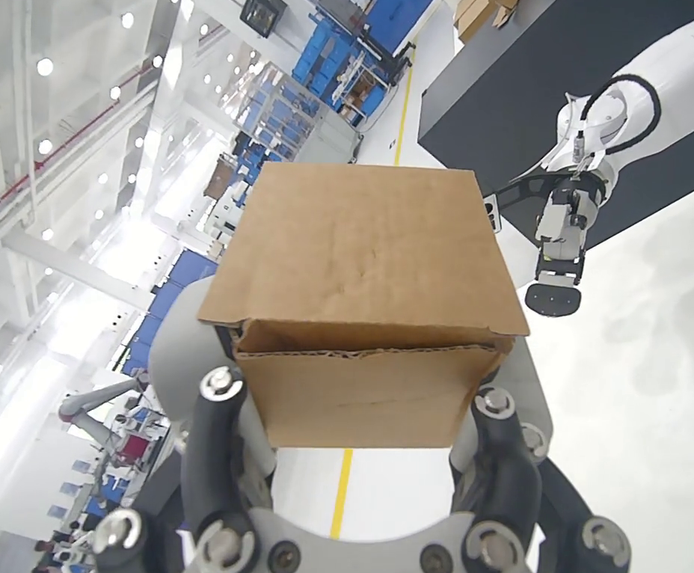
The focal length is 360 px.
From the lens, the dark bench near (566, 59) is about 910 mm away.
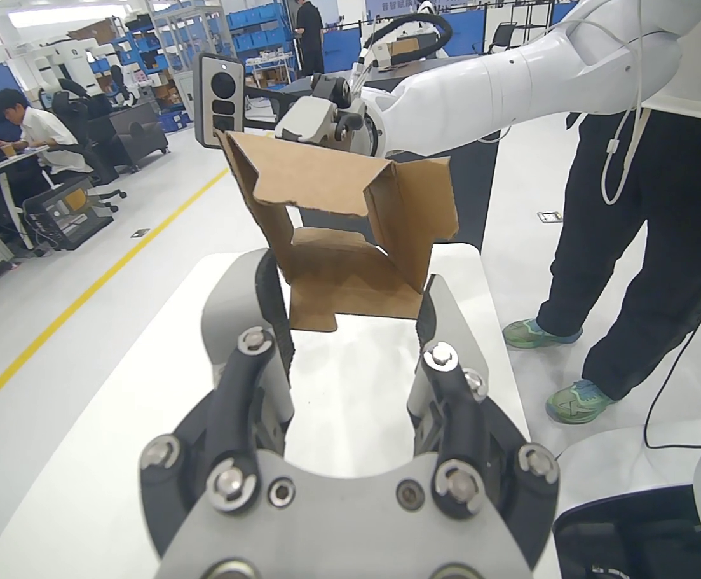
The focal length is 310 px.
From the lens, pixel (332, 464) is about 335 mm away.
